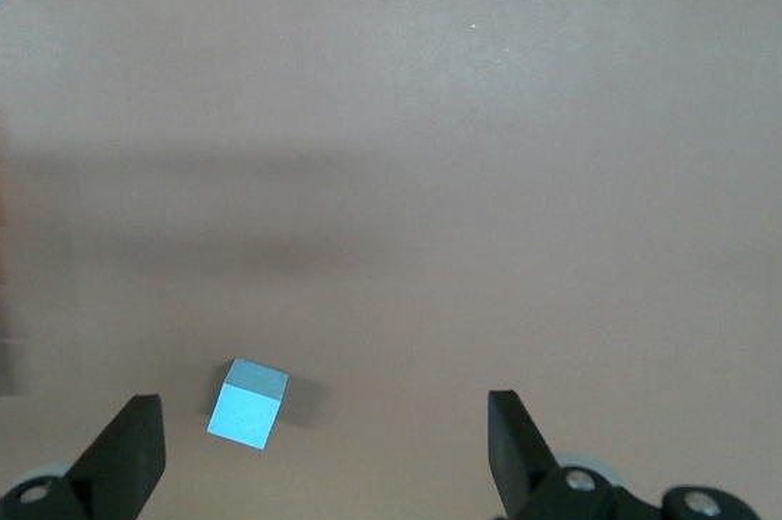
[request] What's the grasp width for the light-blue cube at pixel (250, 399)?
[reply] around 6.1 centimetres
